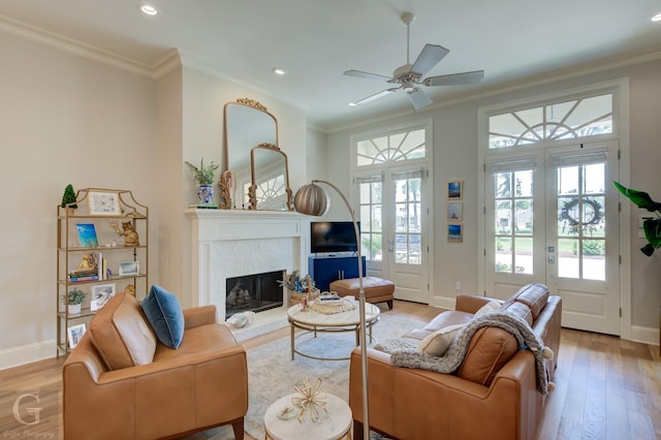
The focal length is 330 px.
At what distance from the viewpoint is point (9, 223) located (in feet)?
10.1

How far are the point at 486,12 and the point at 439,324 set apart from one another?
2.82 m

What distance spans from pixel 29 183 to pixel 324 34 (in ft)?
10.6

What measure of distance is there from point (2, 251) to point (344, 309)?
3.22 m

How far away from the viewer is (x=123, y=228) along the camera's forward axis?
3.62 meters

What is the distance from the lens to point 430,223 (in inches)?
209

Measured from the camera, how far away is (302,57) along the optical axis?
376 cm

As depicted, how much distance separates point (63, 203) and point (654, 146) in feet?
20.3

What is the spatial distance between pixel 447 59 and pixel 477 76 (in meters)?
1.07

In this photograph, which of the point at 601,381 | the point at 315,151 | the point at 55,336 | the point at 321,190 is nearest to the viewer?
the point at 321,190

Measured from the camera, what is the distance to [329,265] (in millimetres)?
5328

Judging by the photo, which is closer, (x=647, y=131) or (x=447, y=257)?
(x=647, y=131)

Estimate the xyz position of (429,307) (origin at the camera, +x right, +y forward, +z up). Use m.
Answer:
(1.56, 5.21, -1.38)

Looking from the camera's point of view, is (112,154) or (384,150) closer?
(112,154)

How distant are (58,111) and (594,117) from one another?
6.01m

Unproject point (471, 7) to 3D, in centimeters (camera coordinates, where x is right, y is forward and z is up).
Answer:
(122, 287, 184)

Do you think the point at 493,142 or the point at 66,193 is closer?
the point at 66,193

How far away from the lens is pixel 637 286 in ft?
12.2

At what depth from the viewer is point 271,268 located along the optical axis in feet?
14.9

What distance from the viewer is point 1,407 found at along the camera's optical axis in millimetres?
2426

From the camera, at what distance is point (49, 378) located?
2.87 metres

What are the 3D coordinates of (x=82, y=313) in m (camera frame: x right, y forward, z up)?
(-2.49, 3.31, -0.94)

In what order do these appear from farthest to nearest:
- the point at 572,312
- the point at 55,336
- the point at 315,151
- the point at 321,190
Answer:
the point at 315,151
the point at 572,312
the point at 55,336
the point at 321,190
